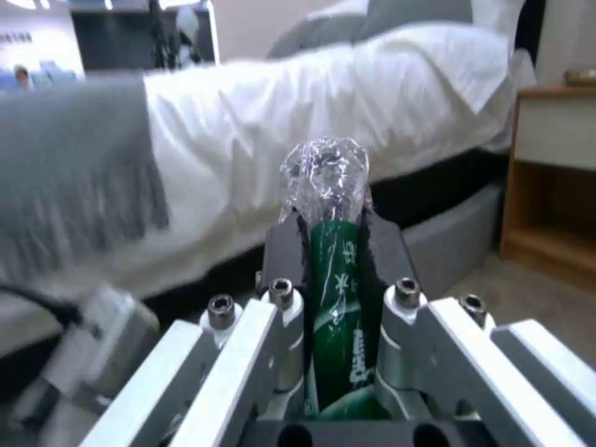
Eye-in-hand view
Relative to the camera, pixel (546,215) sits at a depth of 113.1 cm.
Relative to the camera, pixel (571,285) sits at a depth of 91.3 cm.
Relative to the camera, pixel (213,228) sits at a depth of 55.0 cm.
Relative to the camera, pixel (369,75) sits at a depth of 71.4 cm.
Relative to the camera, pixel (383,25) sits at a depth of 113.5 cm.
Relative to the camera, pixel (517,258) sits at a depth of 104.1 cm.
